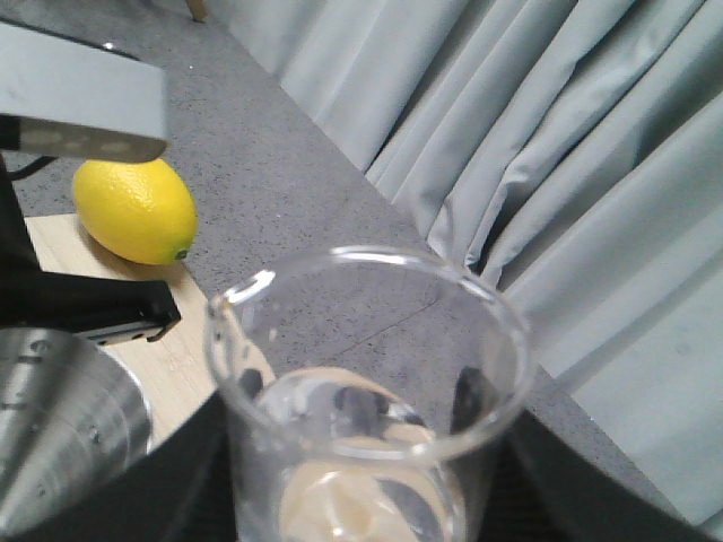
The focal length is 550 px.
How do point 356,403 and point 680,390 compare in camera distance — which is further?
point 680,390

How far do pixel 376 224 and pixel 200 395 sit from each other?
1.138 feet

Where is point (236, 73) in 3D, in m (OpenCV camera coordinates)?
(-0.166, -0.239, 0.719)

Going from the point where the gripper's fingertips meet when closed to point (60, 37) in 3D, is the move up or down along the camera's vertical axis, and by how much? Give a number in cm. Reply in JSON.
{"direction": "up", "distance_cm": 8.2}

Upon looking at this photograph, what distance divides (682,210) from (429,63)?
317 millimetres

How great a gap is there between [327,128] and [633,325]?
43.9cm

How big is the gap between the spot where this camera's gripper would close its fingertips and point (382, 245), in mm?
496

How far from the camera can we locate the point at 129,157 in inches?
6.03

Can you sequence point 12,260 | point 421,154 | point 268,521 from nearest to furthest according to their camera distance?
point 268,521
point 12,260
point 421,154

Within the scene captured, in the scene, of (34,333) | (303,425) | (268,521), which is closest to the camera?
(268,521)

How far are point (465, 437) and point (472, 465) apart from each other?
0.010m

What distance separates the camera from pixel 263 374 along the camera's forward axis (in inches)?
3.60

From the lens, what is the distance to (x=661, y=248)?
55.5 cm

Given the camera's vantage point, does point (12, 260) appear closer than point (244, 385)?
No

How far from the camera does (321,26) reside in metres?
0.730

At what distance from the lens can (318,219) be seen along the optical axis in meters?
0.576

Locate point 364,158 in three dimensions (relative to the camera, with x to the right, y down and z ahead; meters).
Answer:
(-0.002, -0.129, 0.712)

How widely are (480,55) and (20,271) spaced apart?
0.527 meters

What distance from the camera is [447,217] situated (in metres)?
0.663

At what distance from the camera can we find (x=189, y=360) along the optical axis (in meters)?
0.343

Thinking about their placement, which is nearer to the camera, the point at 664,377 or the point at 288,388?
the point at 288,388

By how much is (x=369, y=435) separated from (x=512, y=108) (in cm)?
53.7

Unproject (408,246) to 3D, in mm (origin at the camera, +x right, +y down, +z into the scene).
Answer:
(50, -14, 640)

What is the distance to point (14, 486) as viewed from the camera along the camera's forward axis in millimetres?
120

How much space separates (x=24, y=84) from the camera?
11.8 centimetres

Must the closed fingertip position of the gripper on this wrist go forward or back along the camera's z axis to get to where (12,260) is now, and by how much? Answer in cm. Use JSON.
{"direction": "forward", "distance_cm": 4.6}

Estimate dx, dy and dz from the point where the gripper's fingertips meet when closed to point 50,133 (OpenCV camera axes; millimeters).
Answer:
(-75, -61, 14)
